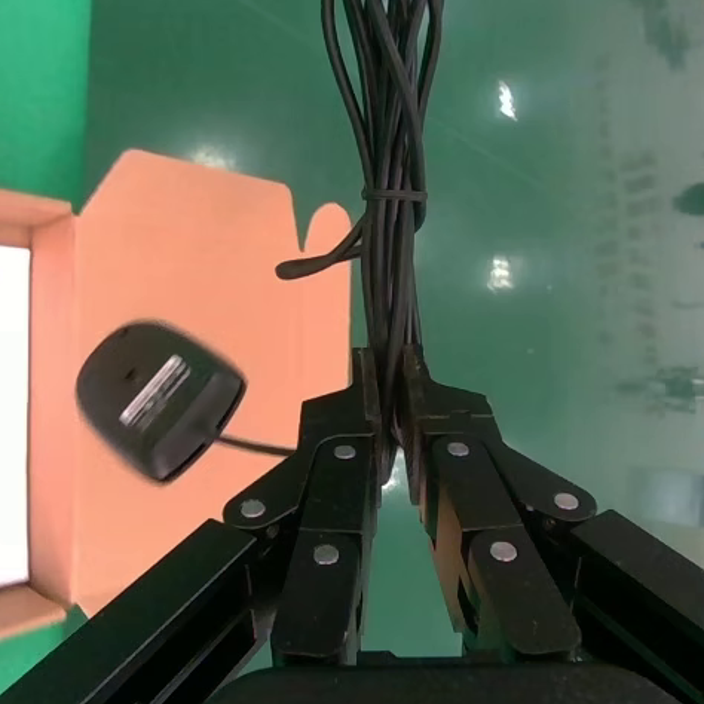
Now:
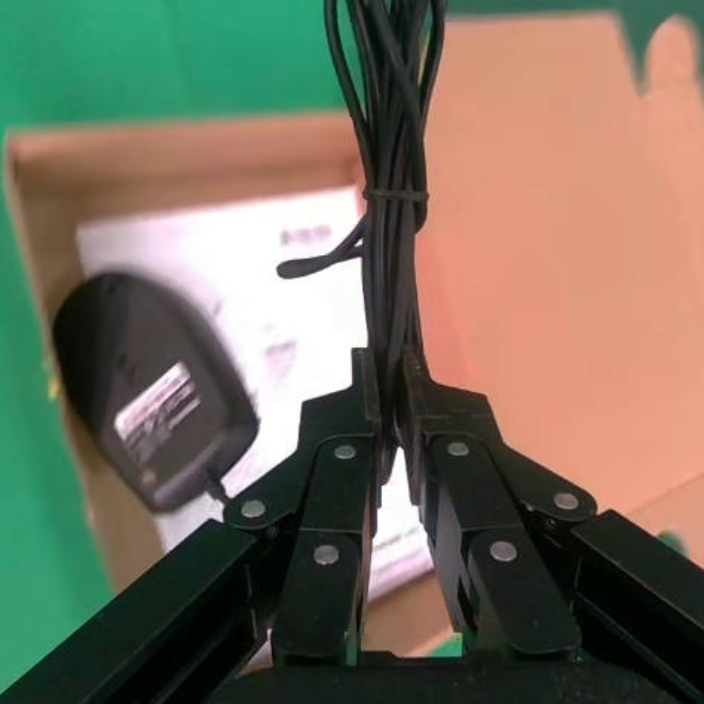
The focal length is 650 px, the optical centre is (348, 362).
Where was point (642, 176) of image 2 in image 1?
[287, 309]
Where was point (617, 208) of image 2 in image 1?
[254, 329]
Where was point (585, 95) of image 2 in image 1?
[255, 236]
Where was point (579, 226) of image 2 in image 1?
[214, 335]
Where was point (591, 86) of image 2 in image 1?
[263, 230]
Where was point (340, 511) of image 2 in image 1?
on the gripper
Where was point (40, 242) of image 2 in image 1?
out of view
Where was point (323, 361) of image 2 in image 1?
out of view
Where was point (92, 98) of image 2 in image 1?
out of view
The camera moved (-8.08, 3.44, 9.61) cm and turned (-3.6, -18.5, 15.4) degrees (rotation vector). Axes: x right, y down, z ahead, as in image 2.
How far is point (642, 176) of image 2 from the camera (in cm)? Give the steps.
Same point in image 1: (287, 309)
Lens distortion: small
With the camera's turn undone = (287, 309) rotated by (3.6, 18.5, -15.4) degrees = (479, 256)
Parallax in x = 479 - 642 = -163 px
Pixels from centre = 479 - 348 = 131 px
Depth = (focal length × move right - pixels from centre × move ahead) / parallax = (650 × (-8.08) - 131 × 9.61) / (-163) = (-5252 - 1258.91) / (-163) = -6510.91 / (-163) = 39.9 cm
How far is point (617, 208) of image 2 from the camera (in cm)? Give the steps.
Same point in image 1: (254, 329)
Lens distortion: small
With the camera's turn undone = (254, 329) rotated by (3.6, 18.5, -15.4) degrees = (452, 286)
Parallax in x = 452 - 617 = -165 px
Pixels from centre = 452 - 348 = 104 px
Depth = (focal length × move right - pixels from centre × move ahead) / parallax = (650 × (-8.08) - 104 × 9.61) / (-165) = (-5252 - 999.44) / (-165) = -6251.44 / (-165) = 37.9 cm
